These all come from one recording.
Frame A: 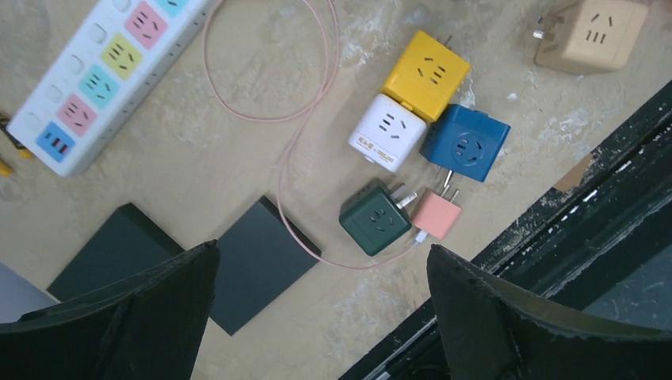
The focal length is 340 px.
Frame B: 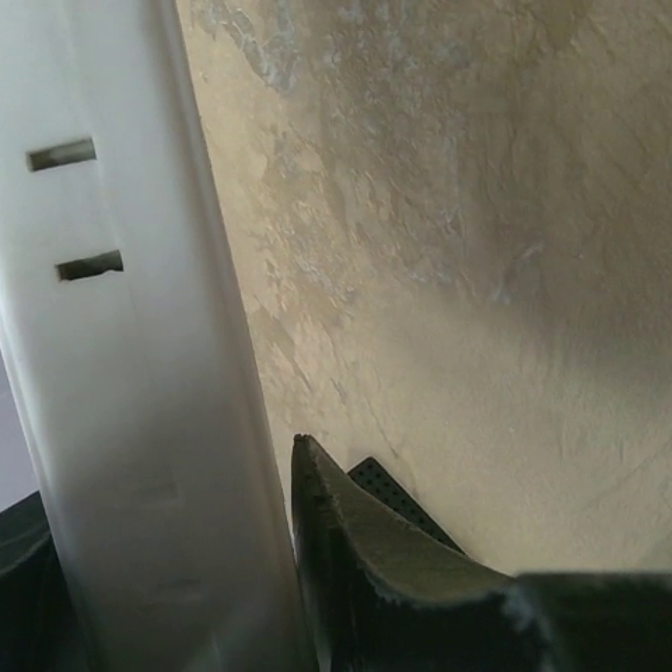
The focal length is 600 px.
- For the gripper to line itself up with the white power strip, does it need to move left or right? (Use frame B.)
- Left.
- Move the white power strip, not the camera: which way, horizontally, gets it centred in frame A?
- Right.
